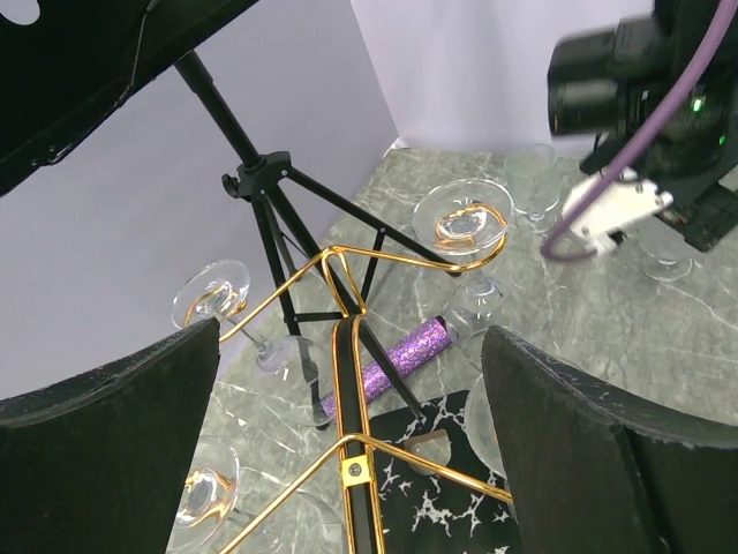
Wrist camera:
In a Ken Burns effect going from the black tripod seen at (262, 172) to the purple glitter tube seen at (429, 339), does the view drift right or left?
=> right
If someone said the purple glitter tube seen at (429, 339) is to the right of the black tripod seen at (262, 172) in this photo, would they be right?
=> yes
